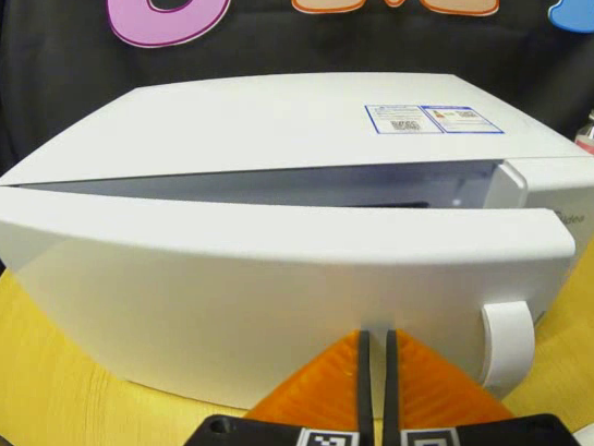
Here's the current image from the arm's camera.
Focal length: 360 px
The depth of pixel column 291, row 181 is 17 cm.
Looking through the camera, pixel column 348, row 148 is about 18 cm away.
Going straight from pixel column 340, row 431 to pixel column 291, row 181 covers 13 cm.
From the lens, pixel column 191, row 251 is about 12 cm away.
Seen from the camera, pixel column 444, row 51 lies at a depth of 48 cm.
